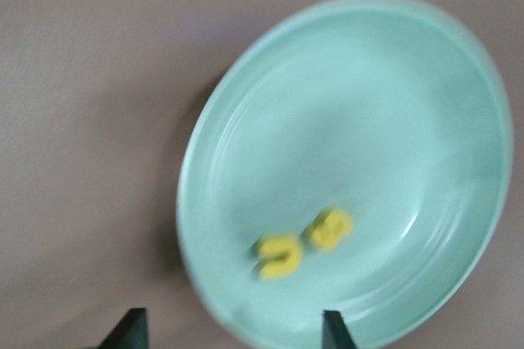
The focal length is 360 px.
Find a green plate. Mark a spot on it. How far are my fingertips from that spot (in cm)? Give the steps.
Where the fingertips would meet: pixel (237, 322), depth: about 16.4 cm
Green plate: pixel (405, 111), depth: about 20.8 cm
Ahead = object depth - fingertip depth = 20.8 - 16.4 = 4.4 cm
Right of the fingertips: about 9.6 cm
Down from the fingertips: about -10.9 cm
Total distance = sqrt(ahead^2 + right^2 + down^2) = sqrt(4.4^2 + 9.6^2 + (-10.9)^2) = 15.2 cm
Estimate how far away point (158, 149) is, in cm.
18.1
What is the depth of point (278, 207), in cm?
20.2
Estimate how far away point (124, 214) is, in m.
0.184
